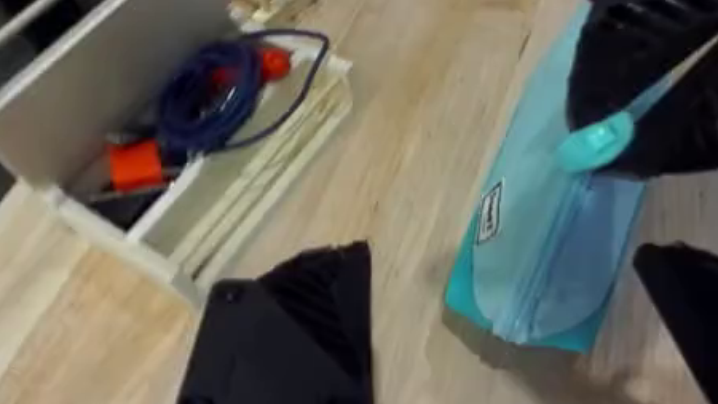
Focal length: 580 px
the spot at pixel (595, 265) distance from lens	25.2 centimeters
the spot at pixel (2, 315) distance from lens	37.0 centimeters
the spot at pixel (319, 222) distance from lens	37.5 centimeters
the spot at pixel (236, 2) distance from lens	50.1 centimeters
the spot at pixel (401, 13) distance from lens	47.2 centimeters
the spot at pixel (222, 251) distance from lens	36.4 centimeters
